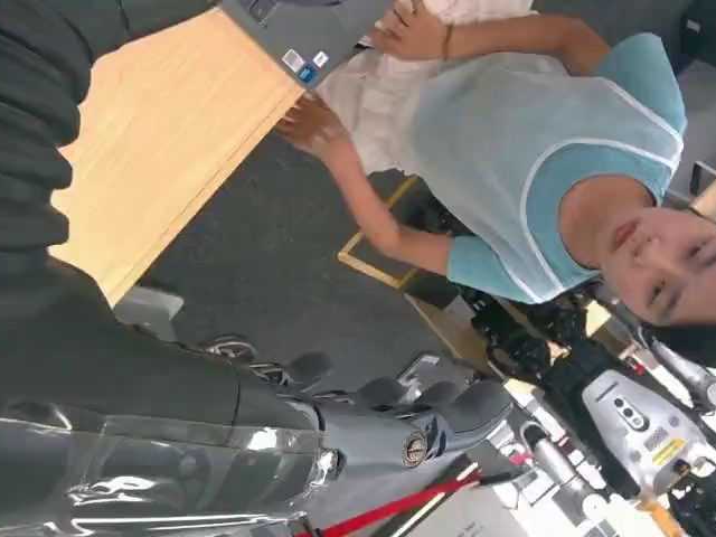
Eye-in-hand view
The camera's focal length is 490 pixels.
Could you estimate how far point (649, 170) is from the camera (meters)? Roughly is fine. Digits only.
0.64
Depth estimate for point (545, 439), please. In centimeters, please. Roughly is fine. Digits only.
169
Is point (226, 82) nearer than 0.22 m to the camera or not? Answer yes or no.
No
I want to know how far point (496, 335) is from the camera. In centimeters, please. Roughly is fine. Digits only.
200
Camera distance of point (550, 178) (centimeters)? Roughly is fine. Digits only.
68
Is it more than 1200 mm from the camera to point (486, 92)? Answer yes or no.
No
